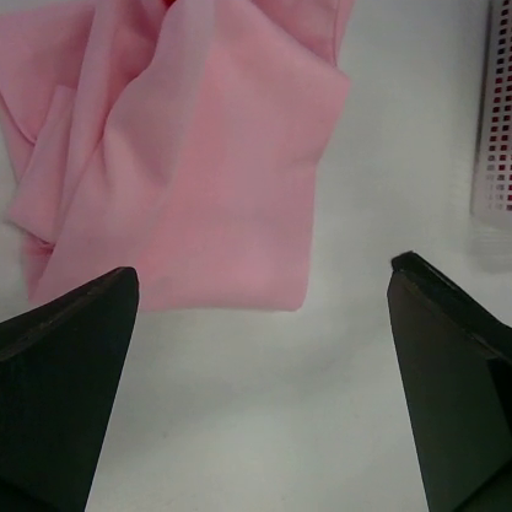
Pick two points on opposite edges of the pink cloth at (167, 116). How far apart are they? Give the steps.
Real span ≈ 17.5 cm
Edge pixels: (0, 116), (338, 116)
Span in the image = 338 − 0 = 338 px
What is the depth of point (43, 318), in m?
0.101
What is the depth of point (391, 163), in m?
0.411
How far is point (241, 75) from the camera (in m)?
0.232
